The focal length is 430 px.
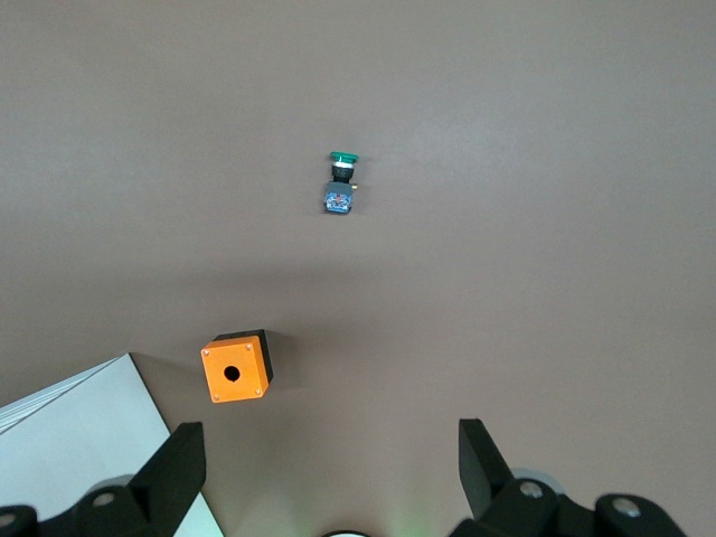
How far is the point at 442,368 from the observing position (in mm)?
631

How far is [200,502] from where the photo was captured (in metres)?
0.674

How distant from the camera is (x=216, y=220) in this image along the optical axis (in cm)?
61.0

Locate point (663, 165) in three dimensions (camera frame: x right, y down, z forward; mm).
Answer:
(402, -140, 568)

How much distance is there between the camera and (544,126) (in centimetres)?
56.7

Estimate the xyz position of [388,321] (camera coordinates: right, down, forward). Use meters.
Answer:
(0.040, 0.074, 0.623)

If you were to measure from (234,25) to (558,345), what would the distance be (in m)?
0.623

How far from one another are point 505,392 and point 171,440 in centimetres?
58.1

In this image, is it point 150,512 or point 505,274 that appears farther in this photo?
point 505,274

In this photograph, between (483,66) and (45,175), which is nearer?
(483,66)

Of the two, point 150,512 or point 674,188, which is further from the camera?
point 674,188

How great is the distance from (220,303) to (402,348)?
0.272 meters

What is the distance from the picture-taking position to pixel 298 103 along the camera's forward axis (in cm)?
57.7

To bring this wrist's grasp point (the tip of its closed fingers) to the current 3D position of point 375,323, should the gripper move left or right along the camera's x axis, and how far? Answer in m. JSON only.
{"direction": "right", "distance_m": 0.032}

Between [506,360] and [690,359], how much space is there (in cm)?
26.1

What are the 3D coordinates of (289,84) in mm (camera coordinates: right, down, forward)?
(-95, -247, 573)

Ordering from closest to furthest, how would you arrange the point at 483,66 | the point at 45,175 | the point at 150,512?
the point at 150,512, the point at 483,66, the point at 45,175

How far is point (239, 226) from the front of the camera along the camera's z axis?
24.00 inches

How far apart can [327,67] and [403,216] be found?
220 mm

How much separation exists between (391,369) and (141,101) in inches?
20.16

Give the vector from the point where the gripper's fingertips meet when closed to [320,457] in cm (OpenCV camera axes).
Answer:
(-5.1, 22.9, 50.2)

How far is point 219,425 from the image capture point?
66.4 cm

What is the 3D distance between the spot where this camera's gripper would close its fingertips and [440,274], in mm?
464

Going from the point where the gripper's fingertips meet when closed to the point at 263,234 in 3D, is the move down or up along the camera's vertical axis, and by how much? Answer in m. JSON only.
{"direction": "up", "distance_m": 0.110}

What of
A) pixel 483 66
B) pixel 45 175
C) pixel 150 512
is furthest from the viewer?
pixel 45 175

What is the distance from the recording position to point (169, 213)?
611 mm

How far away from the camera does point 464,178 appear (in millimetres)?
583
